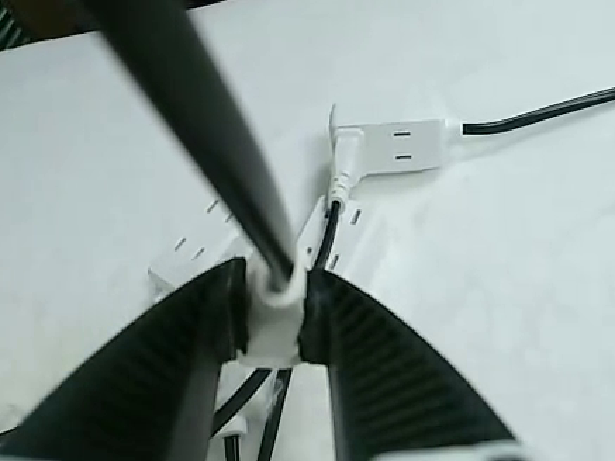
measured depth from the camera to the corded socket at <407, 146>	275 mm
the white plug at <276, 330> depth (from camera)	132 mm
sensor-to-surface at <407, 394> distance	99 mm
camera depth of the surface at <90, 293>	297 mm
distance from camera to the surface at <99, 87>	398 mm
